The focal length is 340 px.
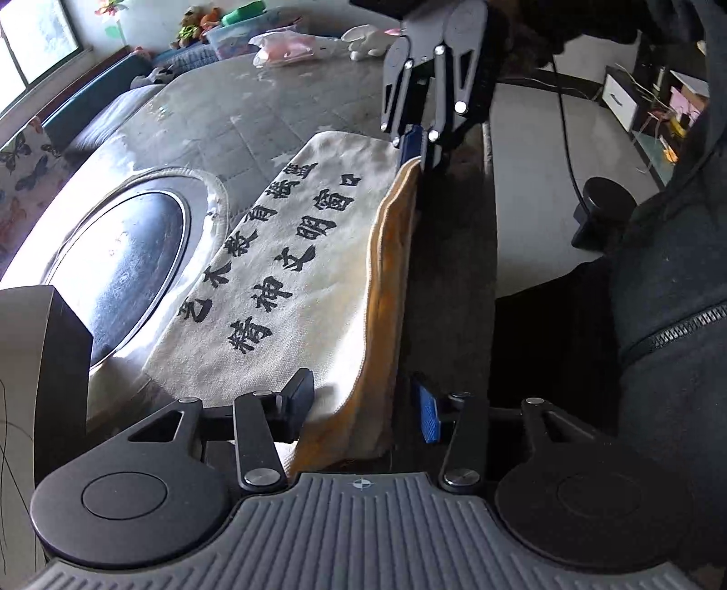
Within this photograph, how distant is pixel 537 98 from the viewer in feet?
4.96

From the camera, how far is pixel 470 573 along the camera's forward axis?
34 millimetres

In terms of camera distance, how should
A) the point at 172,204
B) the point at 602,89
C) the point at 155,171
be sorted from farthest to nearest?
the point at 602,89 > the point at 155,171 > the point at 172,204

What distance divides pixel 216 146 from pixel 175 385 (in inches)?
11.68

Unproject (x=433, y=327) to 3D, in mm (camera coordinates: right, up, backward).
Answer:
(40, -17, -189)

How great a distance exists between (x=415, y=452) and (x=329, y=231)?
14.9 centimetres

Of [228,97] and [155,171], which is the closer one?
[155,171]

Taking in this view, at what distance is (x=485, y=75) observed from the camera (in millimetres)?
144

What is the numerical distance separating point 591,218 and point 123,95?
8.234ft

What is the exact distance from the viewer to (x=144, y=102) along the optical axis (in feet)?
4.39

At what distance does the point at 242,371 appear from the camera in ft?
0.56

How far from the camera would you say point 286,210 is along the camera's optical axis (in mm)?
241

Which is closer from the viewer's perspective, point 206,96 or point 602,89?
point 206,96

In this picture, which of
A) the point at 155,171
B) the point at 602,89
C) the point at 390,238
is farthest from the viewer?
the point at 602,89

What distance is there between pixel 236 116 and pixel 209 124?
0.143 feet

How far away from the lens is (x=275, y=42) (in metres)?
0.45

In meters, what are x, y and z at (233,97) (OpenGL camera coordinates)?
(-0.199, 0.312, -0.433)

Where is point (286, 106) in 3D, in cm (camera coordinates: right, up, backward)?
(-9.5, 24.1, -37.1)

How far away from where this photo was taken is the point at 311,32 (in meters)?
1.62

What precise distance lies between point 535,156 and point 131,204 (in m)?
1.46

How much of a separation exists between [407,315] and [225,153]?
28.2 centimetres

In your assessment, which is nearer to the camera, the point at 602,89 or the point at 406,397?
the point at 406,397

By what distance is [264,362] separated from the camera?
17.4 cm
